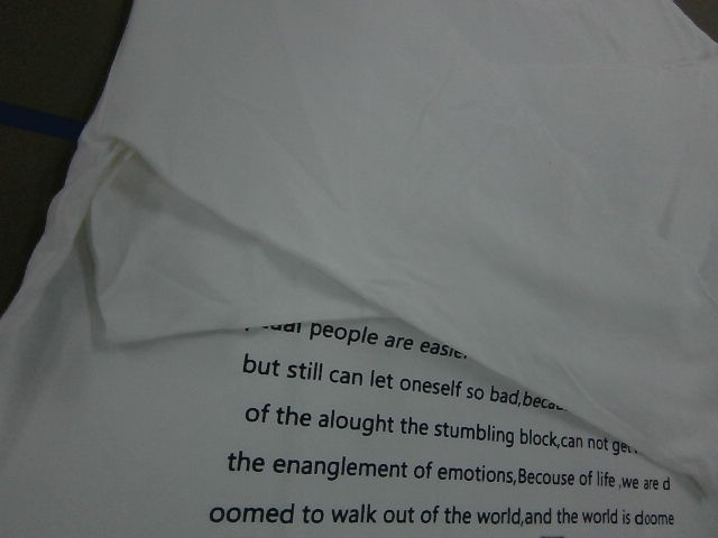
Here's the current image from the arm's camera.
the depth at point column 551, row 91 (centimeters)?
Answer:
Approximately 37.4 cm.
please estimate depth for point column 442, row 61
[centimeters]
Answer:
Approximately 33.5 cm.
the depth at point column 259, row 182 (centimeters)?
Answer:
Approximately 26.7 cm.
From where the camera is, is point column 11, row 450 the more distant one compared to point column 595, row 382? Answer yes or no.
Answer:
No.
